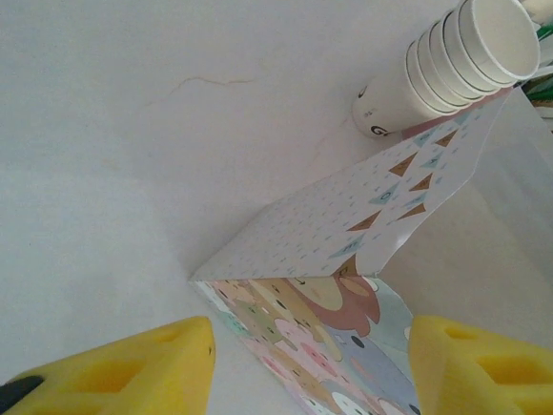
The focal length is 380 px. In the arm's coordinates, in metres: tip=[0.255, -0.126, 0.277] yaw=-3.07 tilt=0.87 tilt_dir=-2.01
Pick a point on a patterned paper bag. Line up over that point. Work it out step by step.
Patterned paper bag: at (319, 305)
Spot straight below the gripper: (155, 313)
Error right in the picture ≈ 0.029 m
Error up in the picture ≈ 0.007 m
Picture right, in the arm's axes = (cos(yaw), sin(yaw)) = (cos(-3.07), sin(-3.07)) = (-0.997, -0.072)
Picture up, in the arm's axes = (-sin(yaw), cos(yaw)) = (0.072, -0.997)
Move = error right × picture right + error up × picture up = 0.029 × (-0.997, -0.072) + 0.007 × (0.072, -0.997) = (-0.028, -0.009) m
New position = tip + move = (0.255, -0.126) + (-0.028, -0.009) = (0.227, -0.135) m
Distance to move = √((-0.028)² + (-0.009)²) = 0.029 m
Already lined up (within 0.02 m)? 0.029 ≥ 0.02, so no
